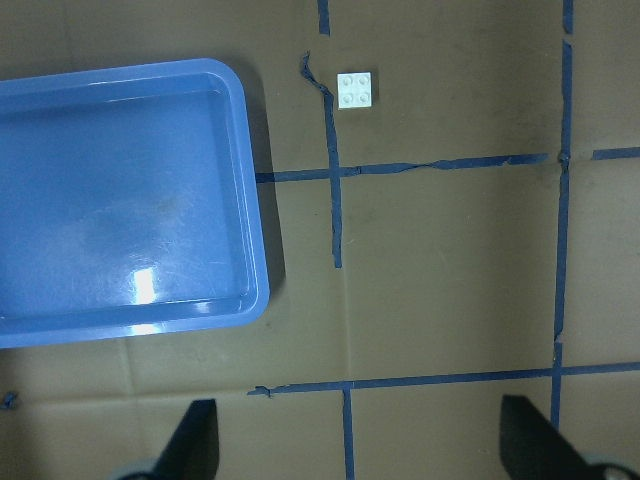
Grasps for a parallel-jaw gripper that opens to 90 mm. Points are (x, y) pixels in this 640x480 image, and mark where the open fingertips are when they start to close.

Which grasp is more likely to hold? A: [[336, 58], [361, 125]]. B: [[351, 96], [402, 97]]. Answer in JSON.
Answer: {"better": "A", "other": "finger_hits_object"}

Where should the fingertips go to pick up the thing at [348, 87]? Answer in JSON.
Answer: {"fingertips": [[328, 92], [379, 91]]}

